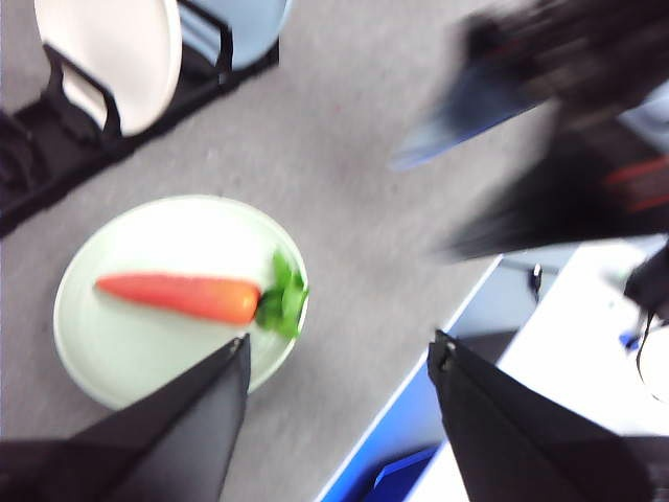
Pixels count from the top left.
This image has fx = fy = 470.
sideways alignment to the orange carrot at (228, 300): Left by 9 centimetres.
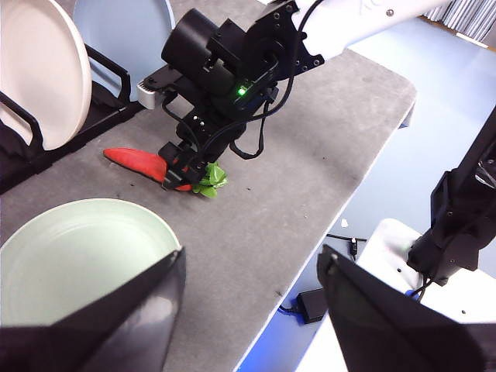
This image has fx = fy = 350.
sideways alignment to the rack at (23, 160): Left by 30 centimetres.
